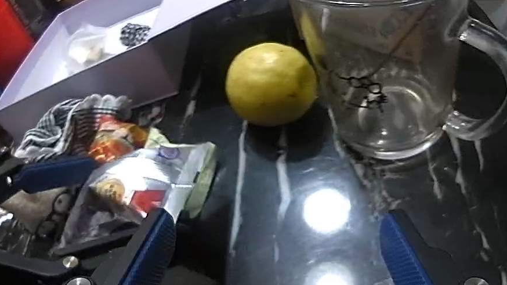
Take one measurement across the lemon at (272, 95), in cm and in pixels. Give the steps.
Real size: about 5.2 cm
Edges: (260, 43), (280, 124)
Apparent size = sqrt((280 - 260)^2 + (124 - 43)^2) = 83 px
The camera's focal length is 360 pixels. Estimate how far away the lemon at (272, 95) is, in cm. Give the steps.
Distance = focal length * real size / apparent size = 360 * 5.2 / 83 = 22.6 cm
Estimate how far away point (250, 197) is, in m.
0.214
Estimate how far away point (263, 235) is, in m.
0.193
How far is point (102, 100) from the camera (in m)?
0.280
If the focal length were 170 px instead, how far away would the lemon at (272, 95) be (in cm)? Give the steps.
Distance = focal length * real size / apparent size = 170 * 5.2 / 83 = 10.7 cm
